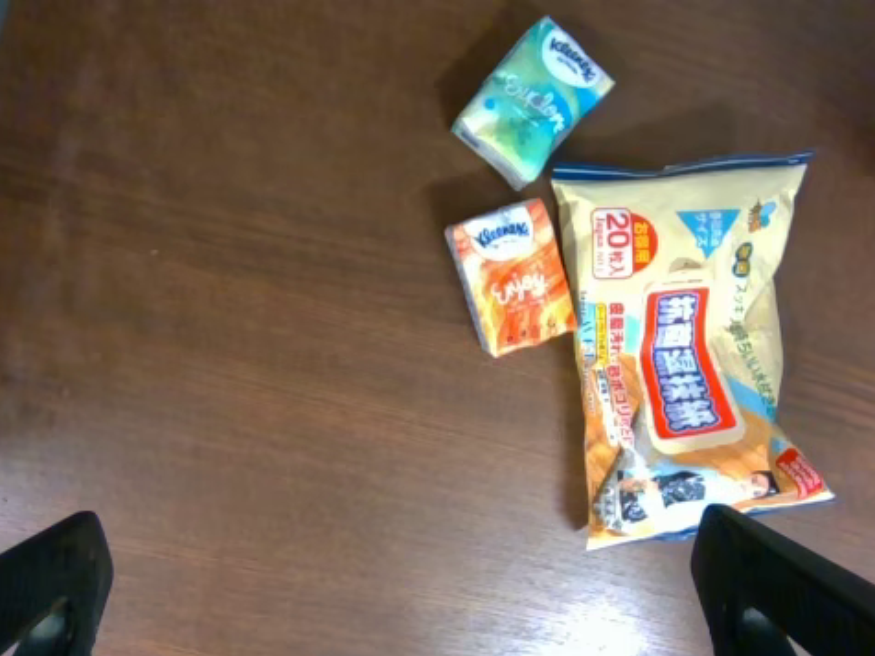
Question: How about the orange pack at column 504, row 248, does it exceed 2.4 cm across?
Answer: Yes

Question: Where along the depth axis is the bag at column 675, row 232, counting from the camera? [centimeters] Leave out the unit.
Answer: 31.9

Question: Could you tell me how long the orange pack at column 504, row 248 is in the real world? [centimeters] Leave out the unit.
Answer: 7.5

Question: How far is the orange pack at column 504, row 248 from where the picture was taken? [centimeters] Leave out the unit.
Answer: 31.1

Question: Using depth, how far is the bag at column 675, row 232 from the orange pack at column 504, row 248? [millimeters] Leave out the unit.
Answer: 94

